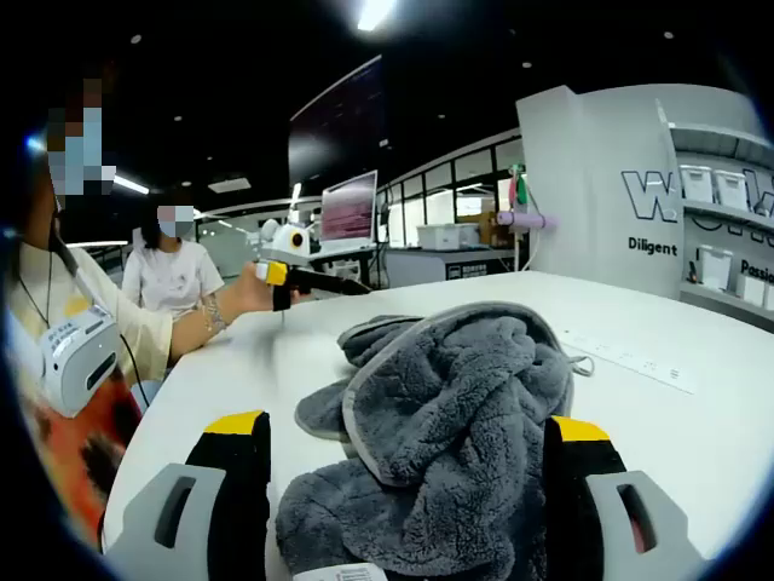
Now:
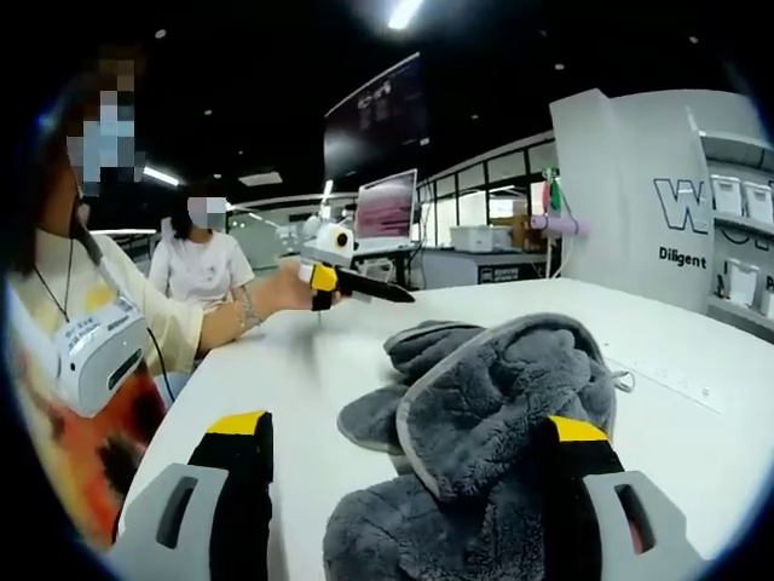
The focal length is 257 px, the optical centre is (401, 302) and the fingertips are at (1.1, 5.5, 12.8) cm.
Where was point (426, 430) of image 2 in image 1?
[370, 417]
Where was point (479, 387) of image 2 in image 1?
[417, 373]
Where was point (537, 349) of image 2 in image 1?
[475, 334]
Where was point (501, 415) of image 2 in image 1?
[438, 399]
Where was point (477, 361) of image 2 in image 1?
[414, 348]
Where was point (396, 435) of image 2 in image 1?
[343, 422]
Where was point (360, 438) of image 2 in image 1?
[314, 428]
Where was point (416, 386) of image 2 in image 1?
[360, 375]
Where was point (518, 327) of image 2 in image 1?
[459, 315]
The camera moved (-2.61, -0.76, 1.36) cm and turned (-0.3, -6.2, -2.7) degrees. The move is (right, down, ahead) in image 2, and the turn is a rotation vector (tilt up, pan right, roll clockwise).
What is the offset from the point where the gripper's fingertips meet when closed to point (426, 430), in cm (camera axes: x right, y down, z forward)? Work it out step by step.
Same point in image 1: (370, 417)
Lens distortion: too large to triangulate
Depth by eye ≈ 16.9 cm
Right of the camera ≈ 1.8 cm
Down from the camera ≈ 9.3 cm
From the fingertips = (right, down, depth) − fingertips = (1.8, 9.3, 16.9) − (1.1, 5.5, 12.8) = (0.7, 3.8, 4.1) cm
If I closed now, would that point be between the fingertips? no
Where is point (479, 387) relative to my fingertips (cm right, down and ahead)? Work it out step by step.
Same point in image 1: (417, 373)
Lens distortion: too large to triangulate
Depth by eye ≈ 17.1 cm
Right of the camera ≈ 5.6 cm
Down from the camera ≈ 6.2 cm
From the fingertips = (right, down, depth) − fingertips = (5.6, 6.2, 17.1) − (1.1, 5.5, 12.8) = (4.5, 0.7, 4.3) cm
If I closed now, would that point be between the fingertips? no
